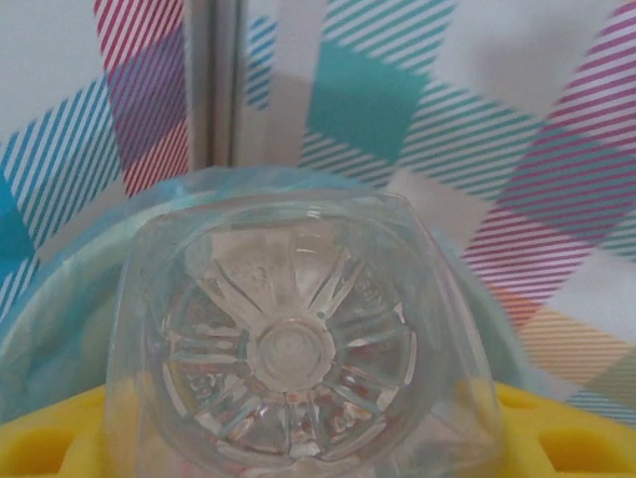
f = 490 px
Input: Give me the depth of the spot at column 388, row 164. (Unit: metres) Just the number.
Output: 0.428
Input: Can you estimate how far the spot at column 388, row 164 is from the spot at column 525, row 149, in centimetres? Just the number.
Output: 11.2
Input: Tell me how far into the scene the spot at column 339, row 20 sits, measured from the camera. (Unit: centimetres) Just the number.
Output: 35.7
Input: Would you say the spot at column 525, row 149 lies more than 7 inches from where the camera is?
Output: Yes.
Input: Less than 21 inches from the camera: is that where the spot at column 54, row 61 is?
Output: Yes.
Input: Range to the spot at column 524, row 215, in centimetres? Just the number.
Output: 40.8
